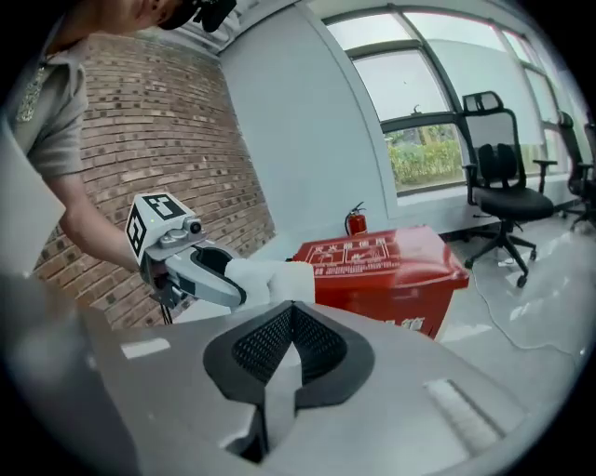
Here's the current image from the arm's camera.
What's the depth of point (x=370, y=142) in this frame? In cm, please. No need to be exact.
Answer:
Roughly 86 centimetres.
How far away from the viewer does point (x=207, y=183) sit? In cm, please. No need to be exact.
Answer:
83 centimetres or so.
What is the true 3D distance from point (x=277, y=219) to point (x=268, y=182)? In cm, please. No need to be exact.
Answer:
My estimate is 38 centimetres.
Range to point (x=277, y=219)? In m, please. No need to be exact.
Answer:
Roughly 1.43 metres.
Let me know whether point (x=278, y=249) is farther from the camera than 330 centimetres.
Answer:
No.
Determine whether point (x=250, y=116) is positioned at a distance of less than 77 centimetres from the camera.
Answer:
No.
